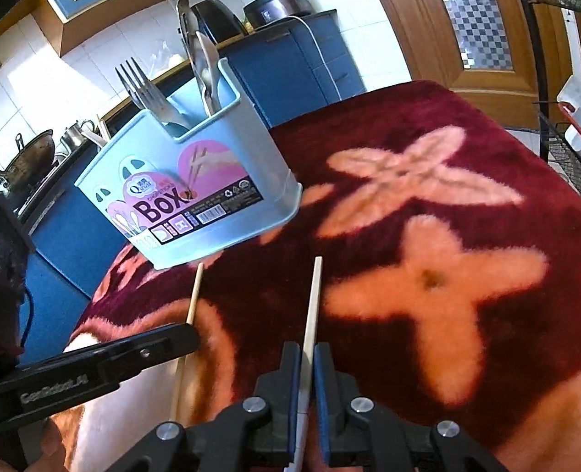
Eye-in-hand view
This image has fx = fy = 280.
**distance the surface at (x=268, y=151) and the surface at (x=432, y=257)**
151 mm

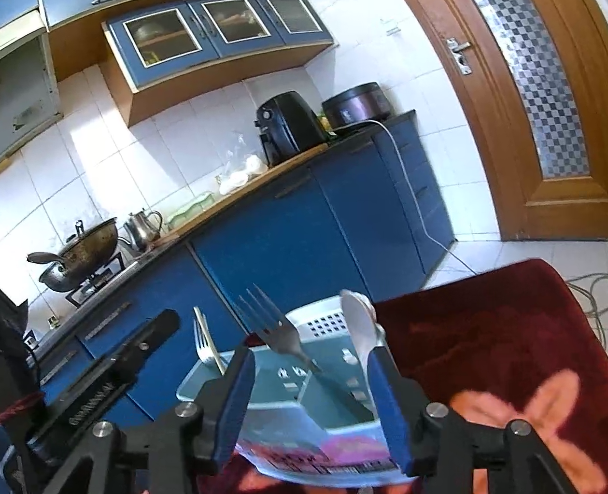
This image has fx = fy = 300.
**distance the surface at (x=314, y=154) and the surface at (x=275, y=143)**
320 mm

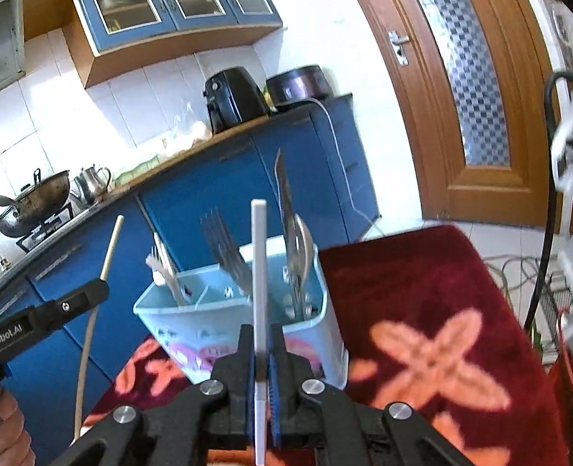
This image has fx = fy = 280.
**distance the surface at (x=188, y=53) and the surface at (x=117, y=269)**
1232 mm

